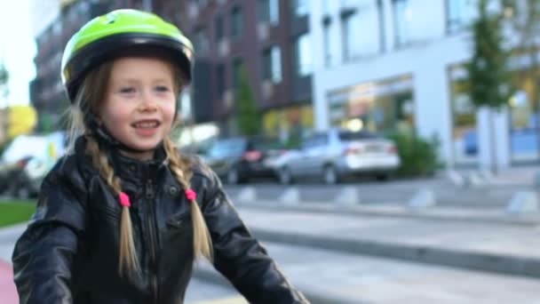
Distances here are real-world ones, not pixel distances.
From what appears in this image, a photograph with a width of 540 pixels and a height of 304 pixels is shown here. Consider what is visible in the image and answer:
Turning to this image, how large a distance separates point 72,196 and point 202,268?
191 inches

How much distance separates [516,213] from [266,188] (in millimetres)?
11467

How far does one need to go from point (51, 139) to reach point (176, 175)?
865 inches

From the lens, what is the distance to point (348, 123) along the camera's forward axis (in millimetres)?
29391

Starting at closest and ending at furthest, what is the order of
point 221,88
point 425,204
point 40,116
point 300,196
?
1. point 425,204
2. point 300,196
3. point 221,88
4. point 40,116

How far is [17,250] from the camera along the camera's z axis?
159 centimetres

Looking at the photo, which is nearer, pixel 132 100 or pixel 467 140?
pixel 132 100

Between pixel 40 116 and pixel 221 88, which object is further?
pixel 40 116

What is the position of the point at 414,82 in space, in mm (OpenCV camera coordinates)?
(5626, -2718, 25219)

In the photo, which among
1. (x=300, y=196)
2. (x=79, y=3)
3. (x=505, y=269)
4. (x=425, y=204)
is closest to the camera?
(x=505, y=269)

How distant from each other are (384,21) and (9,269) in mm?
22495

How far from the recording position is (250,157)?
904 inches

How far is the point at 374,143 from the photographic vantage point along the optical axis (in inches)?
717

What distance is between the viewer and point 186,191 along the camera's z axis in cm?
175

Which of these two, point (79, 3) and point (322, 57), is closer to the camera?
point (322, 57)

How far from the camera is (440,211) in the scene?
970cm

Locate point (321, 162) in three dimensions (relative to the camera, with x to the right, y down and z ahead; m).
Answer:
(1.55, 0.30, 19.28)

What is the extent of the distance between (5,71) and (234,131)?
13325 mm

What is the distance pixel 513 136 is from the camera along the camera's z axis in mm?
21297

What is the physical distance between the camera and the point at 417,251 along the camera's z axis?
21.4ft

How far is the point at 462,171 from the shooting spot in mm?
22297

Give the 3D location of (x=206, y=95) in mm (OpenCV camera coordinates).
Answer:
(-3985, -3539, 40594)

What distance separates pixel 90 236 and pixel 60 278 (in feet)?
0.56
